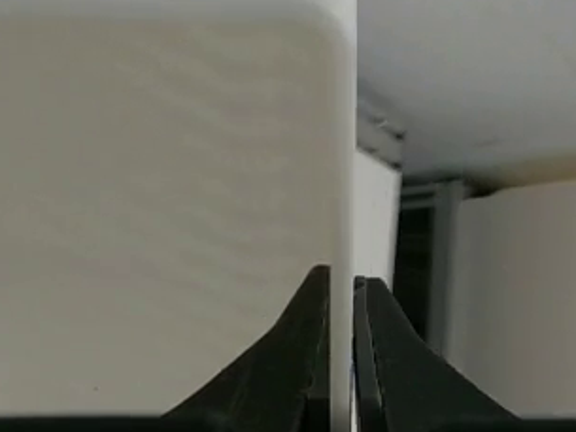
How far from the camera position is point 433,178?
86.6 centimetres

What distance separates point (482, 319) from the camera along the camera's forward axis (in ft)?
2.59

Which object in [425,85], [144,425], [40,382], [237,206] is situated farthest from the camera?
[425,85]

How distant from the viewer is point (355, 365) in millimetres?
95

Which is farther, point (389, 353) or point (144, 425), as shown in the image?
point (389, 353)

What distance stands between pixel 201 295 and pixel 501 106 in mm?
516

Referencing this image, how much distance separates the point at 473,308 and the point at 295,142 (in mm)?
650

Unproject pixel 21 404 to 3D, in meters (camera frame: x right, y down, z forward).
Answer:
(-0.078, 0.055, 0.229)

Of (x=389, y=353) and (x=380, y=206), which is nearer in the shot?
(x=389, y=353)

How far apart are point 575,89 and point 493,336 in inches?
11.37

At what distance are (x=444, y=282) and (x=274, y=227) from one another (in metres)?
0.64

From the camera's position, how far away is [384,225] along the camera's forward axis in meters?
0.66

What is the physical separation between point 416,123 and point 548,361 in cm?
27.3

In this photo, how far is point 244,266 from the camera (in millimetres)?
210

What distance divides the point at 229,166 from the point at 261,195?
0.038ft

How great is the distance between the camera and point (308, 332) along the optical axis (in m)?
0.11

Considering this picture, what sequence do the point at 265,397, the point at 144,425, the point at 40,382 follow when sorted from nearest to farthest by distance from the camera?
1. the point at 144,425
2. the point at 265,397
3. the point at 40,382

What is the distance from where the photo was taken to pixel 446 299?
808 millimetres

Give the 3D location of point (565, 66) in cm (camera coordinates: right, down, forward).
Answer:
(22.5, -12.1, 57.9)

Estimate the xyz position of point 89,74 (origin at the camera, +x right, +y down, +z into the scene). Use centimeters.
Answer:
(-4.9, -3.5, 18.8)

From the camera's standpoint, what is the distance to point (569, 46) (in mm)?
549

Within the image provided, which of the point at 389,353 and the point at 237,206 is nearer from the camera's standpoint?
the point at 389,353

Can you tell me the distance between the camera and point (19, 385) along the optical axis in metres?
0.23
